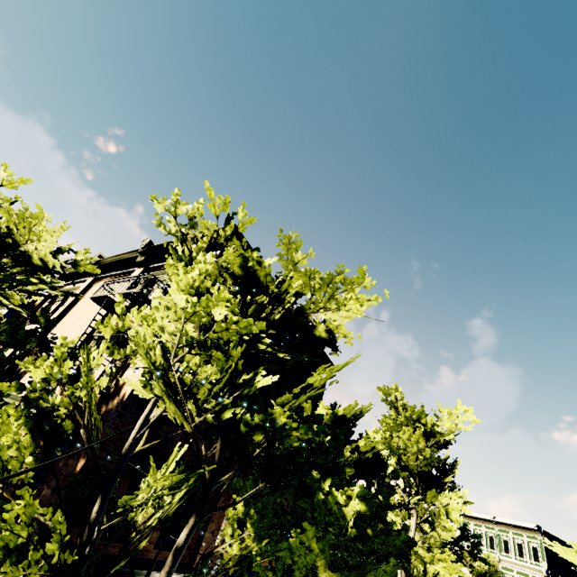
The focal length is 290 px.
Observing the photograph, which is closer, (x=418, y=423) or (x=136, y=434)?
(x=136, y=434)

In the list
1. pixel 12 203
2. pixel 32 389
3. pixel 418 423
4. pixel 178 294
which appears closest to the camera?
pixel 178 294

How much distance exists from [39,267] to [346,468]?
8.80 metres

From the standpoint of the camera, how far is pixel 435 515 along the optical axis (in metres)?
19.0

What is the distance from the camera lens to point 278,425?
4.15 m

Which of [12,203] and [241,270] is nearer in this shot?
[241,270]

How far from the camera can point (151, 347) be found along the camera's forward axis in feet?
17.0

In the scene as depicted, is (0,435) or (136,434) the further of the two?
(136,434)

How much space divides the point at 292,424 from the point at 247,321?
1.60m

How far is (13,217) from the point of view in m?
7.10

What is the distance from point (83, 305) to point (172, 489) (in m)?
12.6

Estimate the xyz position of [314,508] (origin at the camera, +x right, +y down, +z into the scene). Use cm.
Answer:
(71, 610, 802)

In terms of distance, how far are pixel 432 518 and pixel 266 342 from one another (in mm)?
18275

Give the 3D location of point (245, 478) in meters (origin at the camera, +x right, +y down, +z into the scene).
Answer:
(-1.32, 5.85, 8.89)

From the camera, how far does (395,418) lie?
22328mm

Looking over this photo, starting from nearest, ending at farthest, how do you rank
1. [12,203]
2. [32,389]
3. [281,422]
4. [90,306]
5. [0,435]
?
[281,422], [0,435], [32,389], [12,203], [90,306]

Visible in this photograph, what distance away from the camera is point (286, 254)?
5305 mm

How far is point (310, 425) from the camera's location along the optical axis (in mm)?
4055

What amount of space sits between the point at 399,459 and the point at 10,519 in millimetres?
21475

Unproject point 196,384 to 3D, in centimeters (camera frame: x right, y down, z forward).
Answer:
(-177, 184, 554)

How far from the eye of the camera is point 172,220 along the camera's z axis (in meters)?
6.74

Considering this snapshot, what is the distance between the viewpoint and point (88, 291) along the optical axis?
16.1 m

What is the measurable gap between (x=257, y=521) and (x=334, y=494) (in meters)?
2.85
